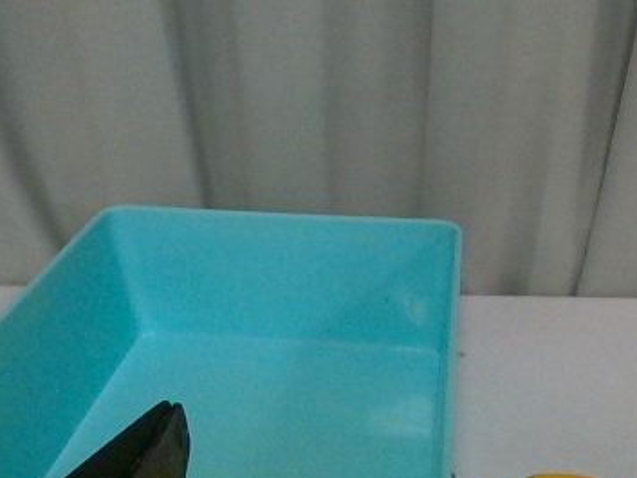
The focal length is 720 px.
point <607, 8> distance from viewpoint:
43 centimeters
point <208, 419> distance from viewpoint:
46 centimeters
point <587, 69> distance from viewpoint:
45 centimeters
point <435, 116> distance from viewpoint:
48 centimeters
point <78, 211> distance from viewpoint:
58 centimeters
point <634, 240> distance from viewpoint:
52 centimeters
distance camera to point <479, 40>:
45 centimeters
